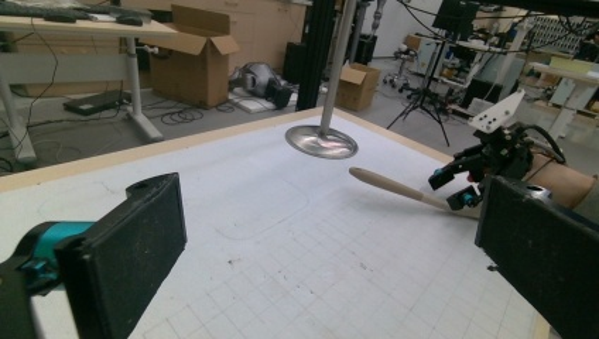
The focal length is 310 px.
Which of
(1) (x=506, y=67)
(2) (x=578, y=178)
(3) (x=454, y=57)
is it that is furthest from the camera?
(3) (x=454, y=57)

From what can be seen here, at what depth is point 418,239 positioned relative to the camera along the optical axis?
405mm

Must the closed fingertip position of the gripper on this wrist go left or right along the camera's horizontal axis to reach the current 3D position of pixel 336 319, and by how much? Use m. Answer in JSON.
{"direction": "right", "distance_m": 0.025}

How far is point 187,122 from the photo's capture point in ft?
7.069

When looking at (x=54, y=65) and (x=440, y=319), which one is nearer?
(x=440, y=319)

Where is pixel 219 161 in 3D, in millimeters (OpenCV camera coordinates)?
(-129, -13, 495)

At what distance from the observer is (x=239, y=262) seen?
0.323 metres

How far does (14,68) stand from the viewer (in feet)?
4.875

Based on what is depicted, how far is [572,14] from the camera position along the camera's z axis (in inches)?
34.52

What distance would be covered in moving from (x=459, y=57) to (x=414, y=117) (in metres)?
2.036

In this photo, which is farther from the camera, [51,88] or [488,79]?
[488,79]

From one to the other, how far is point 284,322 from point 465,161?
1.174ft

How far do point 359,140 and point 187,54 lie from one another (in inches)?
78.21

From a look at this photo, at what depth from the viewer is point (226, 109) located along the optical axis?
2465mm

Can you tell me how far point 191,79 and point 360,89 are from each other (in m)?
1.496

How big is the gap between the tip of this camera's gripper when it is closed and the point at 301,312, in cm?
21.2

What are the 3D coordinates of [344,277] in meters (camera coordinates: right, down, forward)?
(0.047, 0.116, 0.328)

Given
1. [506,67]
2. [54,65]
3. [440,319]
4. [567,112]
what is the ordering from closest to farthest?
[440,319] < [54,65] < [567,112] < [506,67]

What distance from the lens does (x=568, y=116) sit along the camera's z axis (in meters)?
2.971

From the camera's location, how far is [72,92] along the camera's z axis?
7.117ft

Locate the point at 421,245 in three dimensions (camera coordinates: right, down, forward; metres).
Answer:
(0.158, 0.098, 0.396)

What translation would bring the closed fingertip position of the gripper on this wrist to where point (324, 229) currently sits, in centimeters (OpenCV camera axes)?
(2.2, 6.9, 27.8)

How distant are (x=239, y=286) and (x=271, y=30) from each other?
339.6 centimetres

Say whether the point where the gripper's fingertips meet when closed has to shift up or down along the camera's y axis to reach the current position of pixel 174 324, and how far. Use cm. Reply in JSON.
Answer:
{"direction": "down", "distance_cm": 12.2}

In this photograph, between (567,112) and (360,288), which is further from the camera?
(567,112)

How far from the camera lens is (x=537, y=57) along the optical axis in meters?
3.364

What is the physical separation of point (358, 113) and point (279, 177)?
2.633 metres
